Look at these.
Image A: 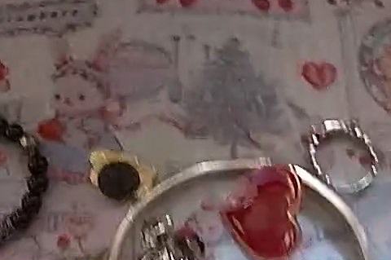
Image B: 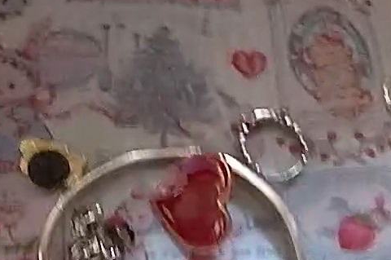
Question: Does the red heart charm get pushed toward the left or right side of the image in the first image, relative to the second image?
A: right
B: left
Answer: A

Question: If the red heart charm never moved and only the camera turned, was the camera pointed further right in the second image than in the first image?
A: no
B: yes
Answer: B

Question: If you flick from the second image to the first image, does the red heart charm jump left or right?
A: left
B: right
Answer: B

